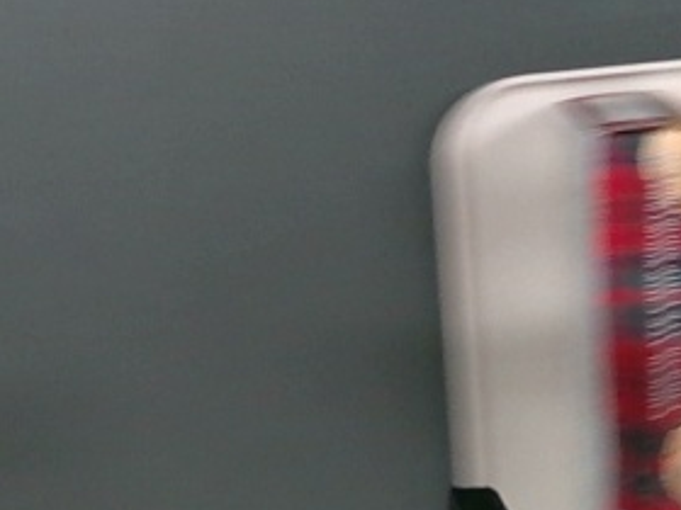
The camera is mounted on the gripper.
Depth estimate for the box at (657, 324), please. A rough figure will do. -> 36 centimeters, roughly.
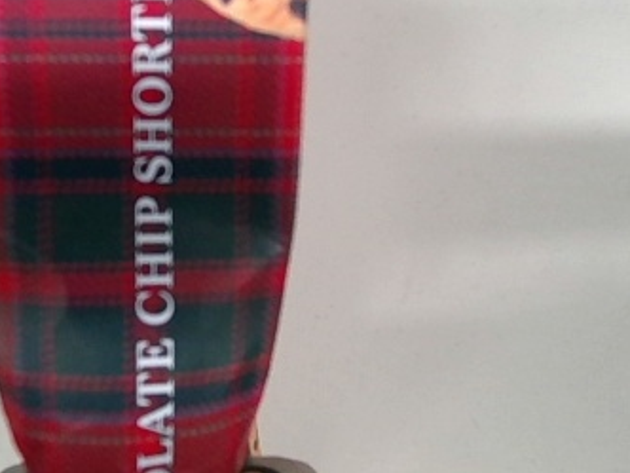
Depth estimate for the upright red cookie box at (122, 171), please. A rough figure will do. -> 7 centimeters, roughly.
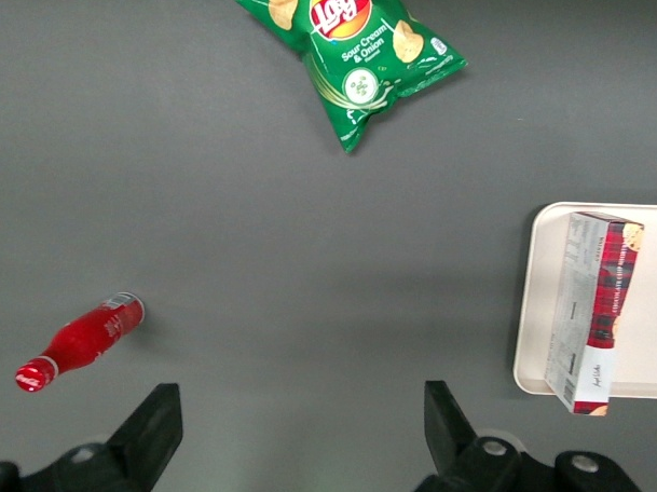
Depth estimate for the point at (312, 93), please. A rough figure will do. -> 51 centimeters, roughly.
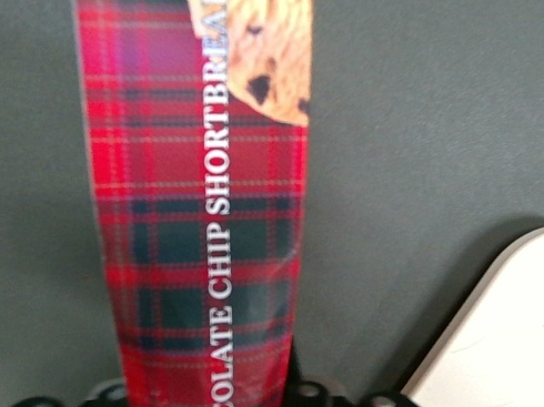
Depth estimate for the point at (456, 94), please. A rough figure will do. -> 17 centimeters, roughly.
